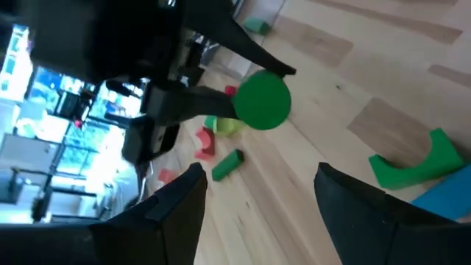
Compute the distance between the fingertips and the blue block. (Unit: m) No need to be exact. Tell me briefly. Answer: approx 0.17 metres
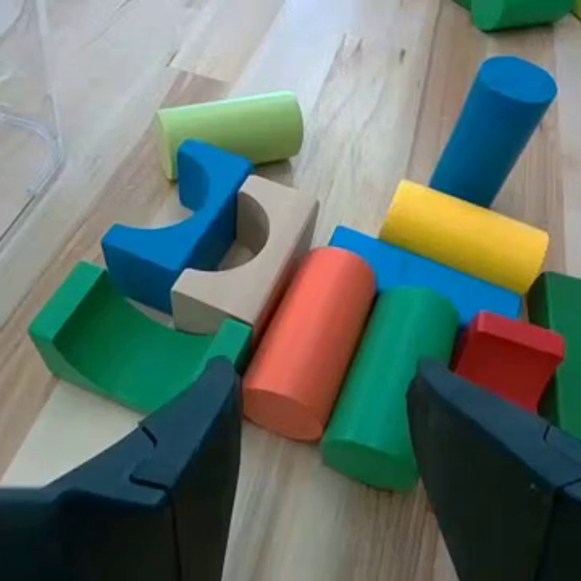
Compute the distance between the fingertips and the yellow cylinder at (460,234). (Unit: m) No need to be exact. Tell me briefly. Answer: approx 0.12 metres
